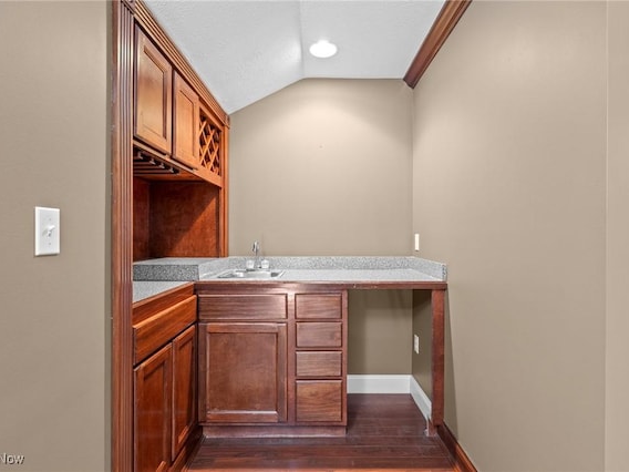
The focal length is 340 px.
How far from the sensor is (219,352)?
1.95 meters

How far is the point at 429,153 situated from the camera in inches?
88.1

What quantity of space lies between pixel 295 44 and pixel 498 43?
3.98 ft

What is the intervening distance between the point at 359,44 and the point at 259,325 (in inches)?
71.7

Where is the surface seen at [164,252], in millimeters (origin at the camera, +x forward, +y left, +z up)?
(2474, 1081, -116)

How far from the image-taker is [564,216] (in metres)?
0.98

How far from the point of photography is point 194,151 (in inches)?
78.0

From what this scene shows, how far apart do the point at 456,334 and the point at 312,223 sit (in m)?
1.28

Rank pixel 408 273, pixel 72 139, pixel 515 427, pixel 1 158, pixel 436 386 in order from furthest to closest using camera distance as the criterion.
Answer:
1. pixel 408 273
2. pixel 436 386
3. pixel 515 427
4. pixel 72 139
5. pixel 1 158

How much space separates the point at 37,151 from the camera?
2.85 ft

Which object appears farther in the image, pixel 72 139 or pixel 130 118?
pixel 130 118

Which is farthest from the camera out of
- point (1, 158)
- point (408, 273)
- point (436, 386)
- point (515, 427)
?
point (408, 273)

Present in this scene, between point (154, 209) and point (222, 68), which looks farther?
point (154, 209)

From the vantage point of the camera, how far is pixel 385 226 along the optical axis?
103 inches

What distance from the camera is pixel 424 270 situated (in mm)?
2243

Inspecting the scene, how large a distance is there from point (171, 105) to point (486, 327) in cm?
179

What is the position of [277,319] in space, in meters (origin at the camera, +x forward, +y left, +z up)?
(1.97, 0.21, -0.48)

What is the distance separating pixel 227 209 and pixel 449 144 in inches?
62.9

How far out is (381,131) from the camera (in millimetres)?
2608

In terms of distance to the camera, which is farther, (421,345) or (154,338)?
(421,345)

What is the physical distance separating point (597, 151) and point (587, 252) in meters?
0.26

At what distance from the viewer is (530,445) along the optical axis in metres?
1.13

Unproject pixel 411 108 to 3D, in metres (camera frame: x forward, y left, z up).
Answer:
(2.60, -0.74, 0.98)
